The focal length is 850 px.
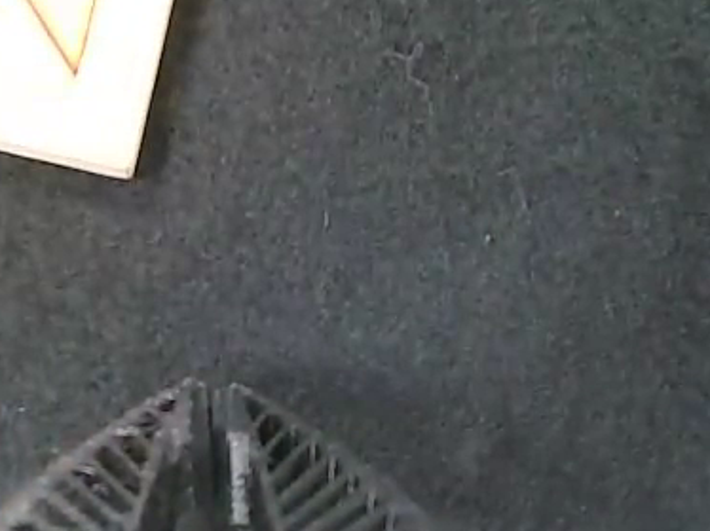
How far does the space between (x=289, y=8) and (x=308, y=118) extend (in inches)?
0.75

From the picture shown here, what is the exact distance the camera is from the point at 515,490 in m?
0.15

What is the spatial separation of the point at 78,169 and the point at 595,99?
92 mm

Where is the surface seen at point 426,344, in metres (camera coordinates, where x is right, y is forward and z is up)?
(0.013, 0.151, -0.014)

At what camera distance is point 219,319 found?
5.72 inches

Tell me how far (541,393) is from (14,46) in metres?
0.11

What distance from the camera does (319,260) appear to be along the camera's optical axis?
149mm

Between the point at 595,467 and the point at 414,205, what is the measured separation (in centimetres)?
5.7

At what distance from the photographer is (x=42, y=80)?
5.59 inches

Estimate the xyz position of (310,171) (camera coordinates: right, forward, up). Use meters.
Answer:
(-0.008, 0.150, 0.016)

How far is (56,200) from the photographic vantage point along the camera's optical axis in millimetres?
142

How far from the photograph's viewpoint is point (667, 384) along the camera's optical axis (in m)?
0.16

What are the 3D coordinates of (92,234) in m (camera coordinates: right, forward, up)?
(-0.044, 0.143, 0.005)

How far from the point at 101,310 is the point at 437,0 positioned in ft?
0.26

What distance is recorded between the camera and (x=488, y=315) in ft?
0.50

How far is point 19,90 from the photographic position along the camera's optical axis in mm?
141

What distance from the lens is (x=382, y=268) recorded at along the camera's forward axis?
0.15 meters
